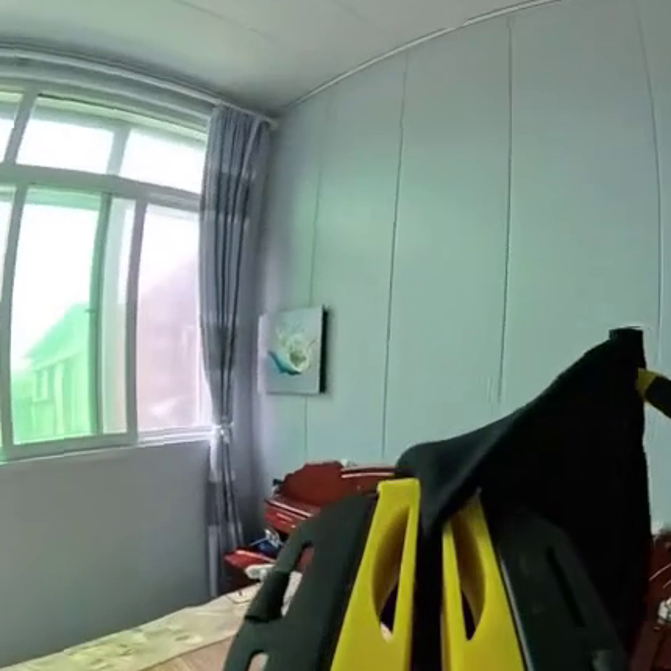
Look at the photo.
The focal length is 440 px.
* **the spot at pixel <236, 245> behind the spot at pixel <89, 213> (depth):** 0.79 m
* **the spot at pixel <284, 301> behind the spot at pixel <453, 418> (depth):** 1.28 m
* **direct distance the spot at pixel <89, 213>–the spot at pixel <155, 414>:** 1.72 m
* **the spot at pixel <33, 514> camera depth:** 2.67 m
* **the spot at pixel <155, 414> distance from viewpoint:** 3.60 m
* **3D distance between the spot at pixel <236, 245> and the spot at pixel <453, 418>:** 2.56 m
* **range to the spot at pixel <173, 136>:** 3.74 m
